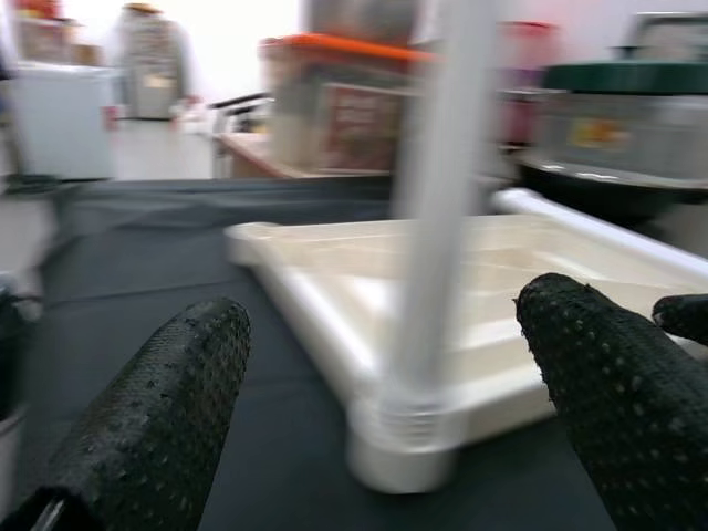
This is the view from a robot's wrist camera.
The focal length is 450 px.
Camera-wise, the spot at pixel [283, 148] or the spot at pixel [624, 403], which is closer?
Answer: The spot at pixel [624, 403].
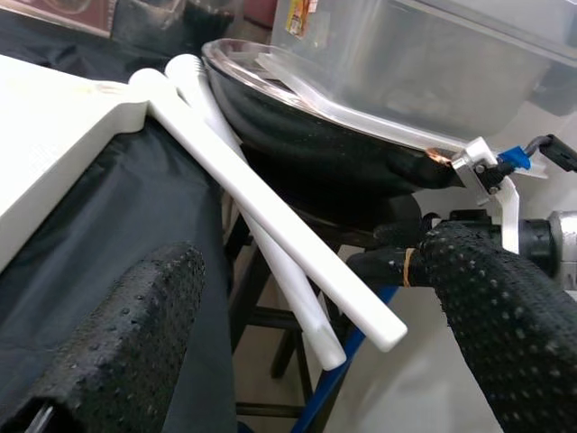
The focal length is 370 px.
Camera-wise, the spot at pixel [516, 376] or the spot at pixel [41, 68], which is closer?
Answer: The spot at pixel [516, 376].
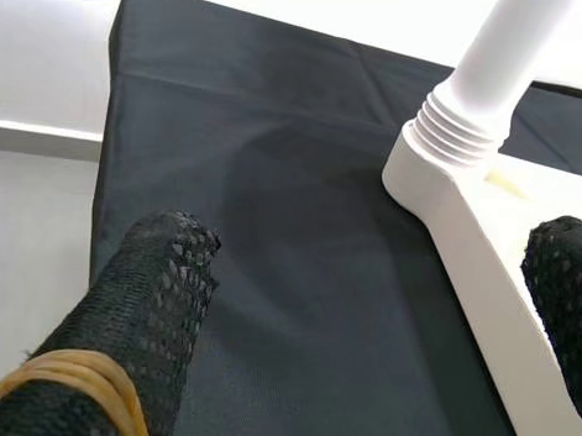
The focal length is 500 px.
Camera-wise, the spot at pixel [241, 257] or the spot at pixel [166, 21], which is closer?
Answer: The spot at pixel [241, 257].
